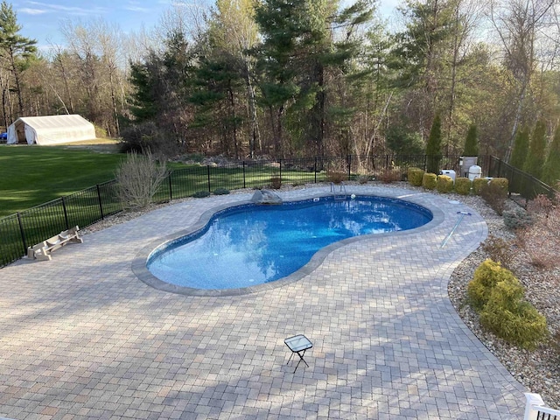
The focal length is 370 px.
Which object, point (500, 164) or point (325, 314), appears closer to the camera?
point (325, 314)

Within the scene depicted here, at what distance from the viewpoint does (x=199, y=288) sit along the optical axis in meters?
8.14

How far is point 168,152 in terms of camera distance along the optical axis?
25797 millimetres

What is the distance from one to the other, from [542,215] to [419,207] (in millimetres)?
4855

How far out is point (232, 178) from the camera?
18.2 m

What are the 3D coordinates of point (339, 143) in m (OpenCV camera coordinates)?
(4.34, -4.85, 26.92)

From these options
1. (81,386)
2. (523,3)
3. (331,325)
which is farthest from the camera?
(523,3)

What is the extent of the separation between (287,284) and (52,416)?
426 centimetres

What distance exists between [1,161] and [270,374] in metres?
22.6

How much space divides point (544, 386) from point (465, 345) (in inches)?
40.5

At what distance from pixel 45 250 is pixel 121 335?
4473mm

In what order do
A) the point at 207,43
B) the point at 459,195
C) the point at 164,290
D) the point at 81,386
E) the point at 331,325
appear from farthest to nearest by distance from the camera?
the point at 207,43
the point at 459,195
the point at 164,290
the point at 331,325
the point at 81,386

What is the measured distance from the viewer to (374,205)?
580 inches

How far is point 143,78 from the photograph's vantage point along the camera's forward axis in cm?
2781

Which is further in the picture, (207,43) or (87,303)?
(207,43)

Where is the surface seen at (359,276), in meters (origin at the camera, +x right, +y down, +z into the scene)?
(1.64, 1.39, 7.69)

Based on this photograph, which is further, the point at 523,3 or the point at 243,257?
the point at 523,3

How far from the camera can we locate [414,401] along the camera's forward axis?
440cm

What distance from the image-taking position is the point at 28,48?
123ft

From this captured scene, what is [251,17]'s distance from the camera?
2458 centimetres

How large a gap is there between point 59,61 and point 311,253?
4433 centimetres

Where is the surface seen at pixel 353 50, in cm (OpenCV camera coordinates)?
(416, -900, 2092)

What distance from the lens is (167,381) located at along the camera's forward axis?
15.8 feet
